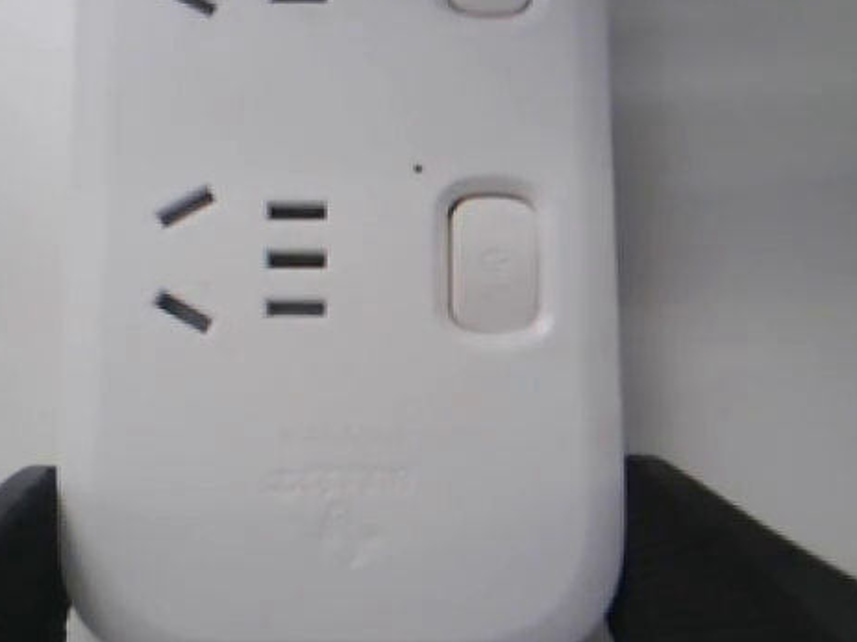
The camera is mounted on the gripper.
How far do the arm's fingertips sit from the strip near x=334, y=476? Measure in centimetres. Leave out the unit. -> 1.7
